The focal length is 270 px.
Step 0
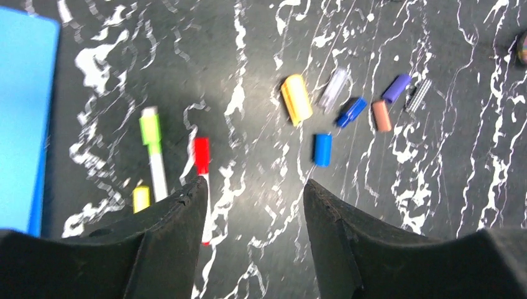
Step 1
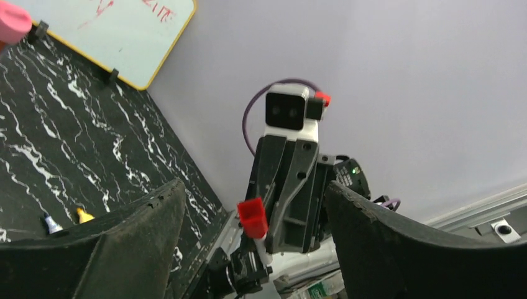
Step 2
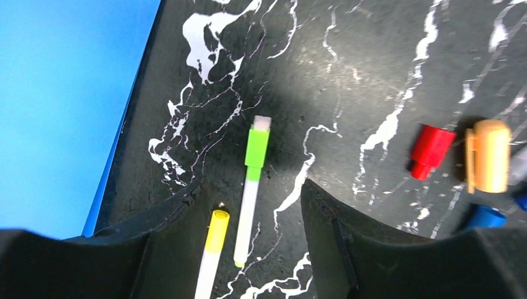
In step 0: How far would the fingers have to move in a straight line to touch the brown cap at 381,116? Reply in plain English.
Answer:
Straight-line range from the fingertips to the brown cap at 381,116: 183 millimeters.
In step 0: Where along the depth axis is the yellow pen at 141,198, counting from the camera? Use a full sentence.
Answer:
Along the camera's viewing axis, the yellow pen at 141,198 is 245 millimeters out.
